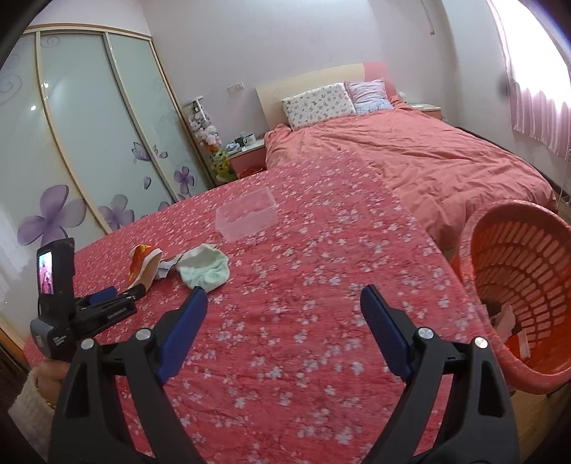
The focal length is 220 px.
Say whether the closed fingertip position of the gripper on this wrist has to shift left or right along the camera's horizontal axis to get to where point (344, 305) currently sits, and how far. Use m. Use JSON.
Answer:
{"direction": "right", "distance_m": 0.052}

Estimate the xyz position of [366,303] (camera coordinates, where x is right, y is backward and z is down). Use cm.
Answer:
(4.1, -10.1, 3.5)

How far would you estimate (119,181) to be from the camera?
112.5cm

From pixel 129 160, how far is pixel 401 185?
1.689 metres

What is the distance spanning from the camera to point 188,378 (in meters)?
0.158

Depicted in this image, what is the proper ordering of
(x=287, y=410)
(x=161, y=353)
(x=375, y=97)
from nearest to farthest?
1. (x=161, y=353)
2. (x=287, y=410)
3. (x=375, y=97)

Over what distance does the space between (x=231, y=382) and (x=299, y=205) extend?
10.27 inches

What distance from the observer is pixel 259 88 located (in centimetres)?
189.1

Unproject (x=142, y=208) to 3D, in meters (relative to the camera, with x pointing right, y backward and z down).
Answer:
(-1.020, -1.328, -0.181)

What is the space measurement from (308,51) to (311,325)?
2.500 m

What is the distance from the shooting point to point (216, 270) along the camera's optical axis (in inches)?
10.40

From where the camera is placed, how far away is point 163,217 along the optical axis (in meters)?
0.500

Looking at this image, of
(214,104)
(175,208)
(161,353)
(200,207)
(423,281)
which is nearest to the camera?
(161,353)

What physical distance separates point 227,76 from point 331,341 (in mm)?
2508

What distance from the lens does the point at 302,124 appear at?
1892 mm

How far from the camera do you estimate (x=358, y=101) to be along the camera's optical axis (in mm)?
1814

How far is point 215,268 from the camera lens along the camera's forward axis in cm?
26.9

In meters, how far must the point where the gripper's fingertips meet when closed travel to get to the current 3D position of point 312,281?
0.091

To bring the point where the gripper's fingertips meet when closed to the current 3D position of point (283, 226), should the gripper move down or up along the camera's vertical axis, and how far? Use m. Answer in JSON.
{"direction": "up", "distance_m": 0.046}

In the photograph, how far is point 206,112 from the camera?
2054 mm

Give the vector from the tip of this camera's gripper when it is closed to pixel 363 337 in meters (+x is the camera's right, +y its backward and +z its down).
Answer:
(0.061, -0.022, 0.045)

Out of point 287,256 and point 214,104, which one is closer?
point 287,256

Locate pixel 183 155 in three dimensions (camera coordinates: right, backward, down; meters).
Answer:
(-1.040, -1.998, -0.811)

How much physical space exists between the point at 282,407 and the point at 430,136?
1499mm

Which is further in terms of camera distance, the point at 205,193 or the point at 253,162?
the point at 253,162

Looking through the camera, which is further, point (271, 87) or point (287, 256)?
point (271, 87)

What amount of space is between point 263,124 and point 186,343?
8.052 feet
